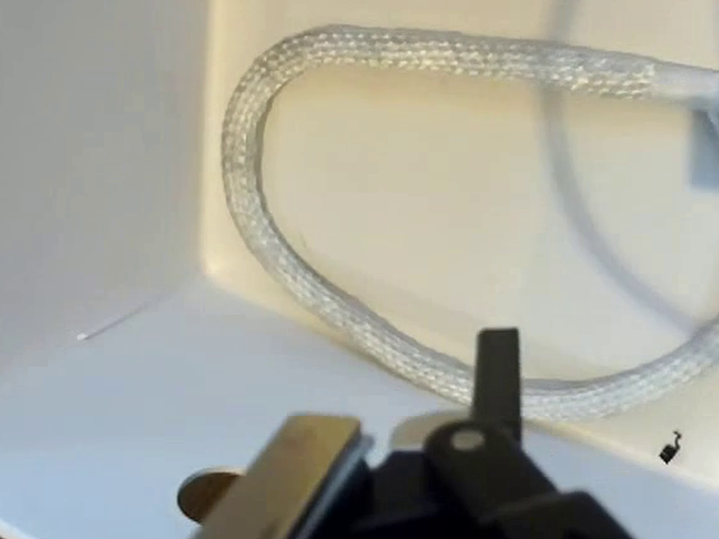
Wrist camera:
The point at (417, 15) lies at roughly 0.345 m from the camera.
The estimated depth of the point at (594, 289) from the camera is 0.354 m.
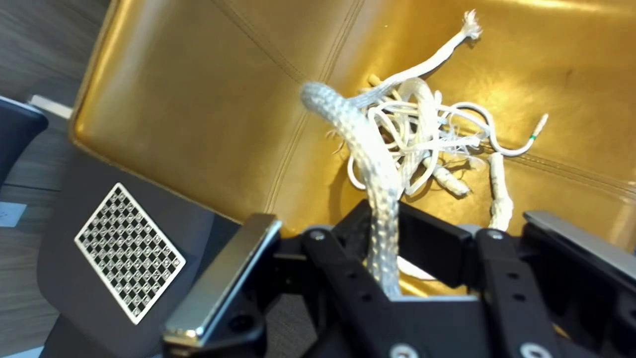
The point at (507, 152) lies at roughly 0.441 m from the camera.
The estimated depth of the point at (39, 242) from the camera is 1.249 m.
